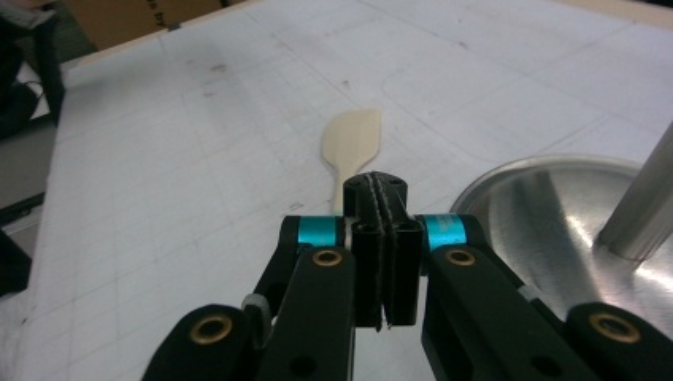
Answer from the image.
the point at <249, 162> camera distance (mm):
254
the spatula @ <354, 142> camera distance (mm):
250
the point at <97, 277> camera distance (mm):
203
the point at <230, 200> camera distance (mm):
229
the point at <310, 151> camera distance (mm):
251
the point at <232, 75> camera distance (mm):
364
the point at <30, 153> depth value (mm):
1564
distance from the point at <30, 153> to the spatula @ <354, 142> (mm):
1929
